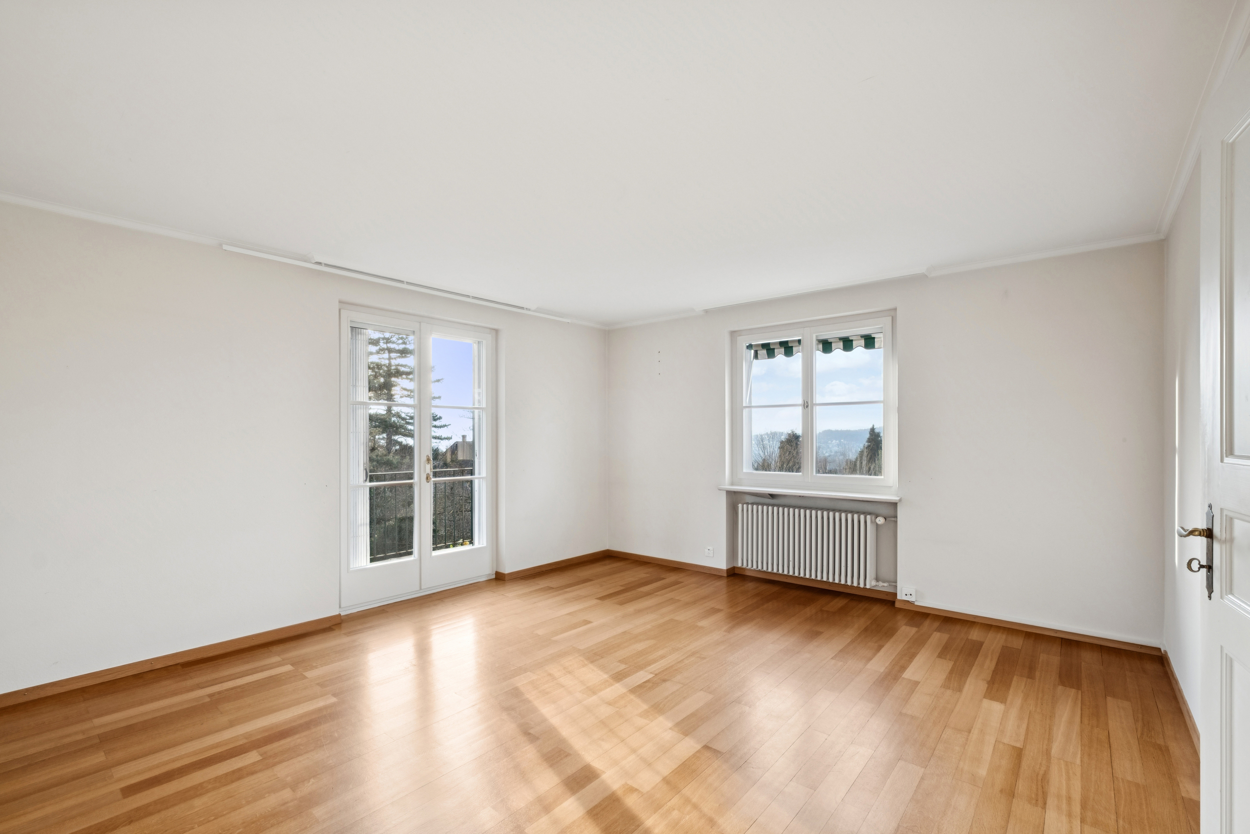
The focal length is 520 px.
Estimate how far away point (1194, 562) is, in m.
1.159
